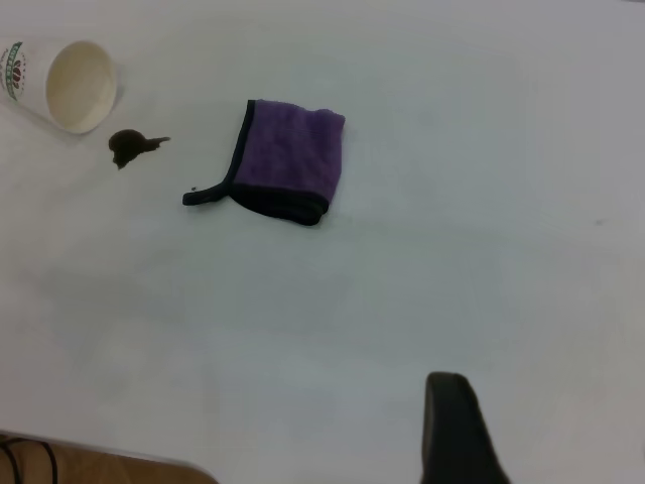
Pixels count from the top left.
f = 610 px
**What is the distance between pixel 38,345 and pixel 606,231, measured point to point? In millimetres, please. No need to be exact. Answer in a sentence.**
It comes to 494 millimetres.

**What is the depth value of pixel 69,324? In millimetres, please. No need to be exact. Tell me briefly.**
Close to 518 millimetres.

**Is pixel 105,395 at less than 740 millimetres from the camera?**
yes

**Estimate the distance between the camera and pixel 20,386. In millimetres, please. No need to be exact. Tell me briefly.**
About 494 millimetres.

**Pixel 69,324 is how far from pixel 363,335? In millimetres, please. No need to be exact. Answer in a sentence.**
The distance is about 247 millimetres.

**Guess how far pixel 363,335 is from the lens. In millimetres, please. No need to be exact. Tell me briefly.**
Approximately 505 millimetres.

**What's the camera's distance to pixel 606,231? In millimetres, please. No need to be exact. Tell me briefly.**
544 millimetres.

**From pixel 41,412, how far is pixel 105,395? In millimetres, please. No need to be exact. Tell me briefly.**
Estimated: 49 millimetres.

